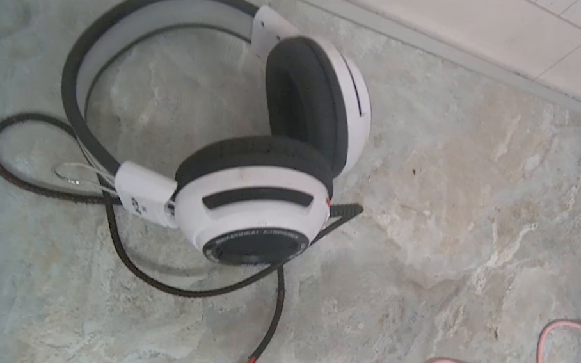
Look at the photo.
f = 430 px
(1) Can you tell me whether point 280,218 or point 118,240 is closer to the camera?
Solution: Point 280,218
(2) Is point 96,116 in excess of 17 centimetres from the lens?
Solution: Yes
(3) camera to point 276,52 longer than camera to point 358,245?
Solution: No
